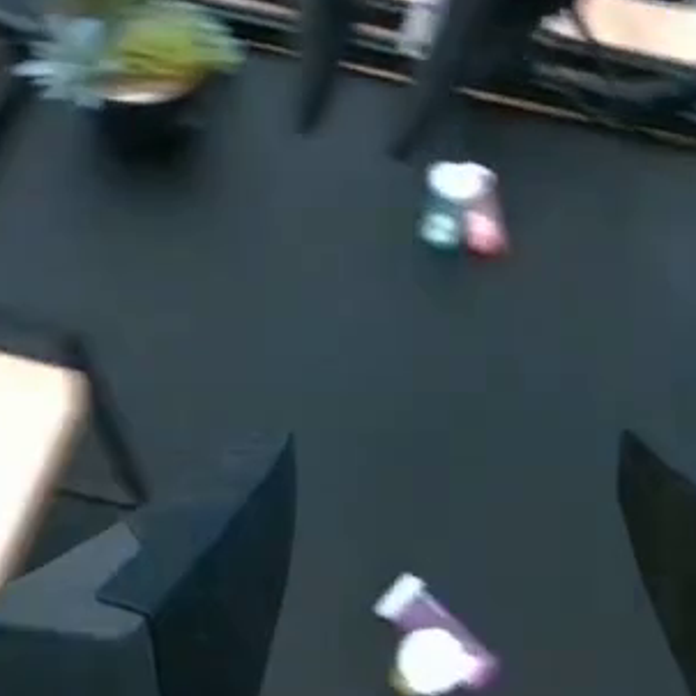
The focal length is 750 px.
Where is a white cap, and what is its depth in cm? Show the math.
Location: (434, 660)
Edges: (437, 630), (437, 694)
Apparent size = 694 - 630 = 64 px
Physical size ≈ 2.8 cm
Depth = focal length · physical size / apparent size = 750 · 2.8 / 64 = 32.8 cm
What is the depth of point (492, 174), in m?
0.586
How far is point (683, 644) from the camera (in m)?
0.087
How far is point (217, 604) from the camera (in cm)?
7.4
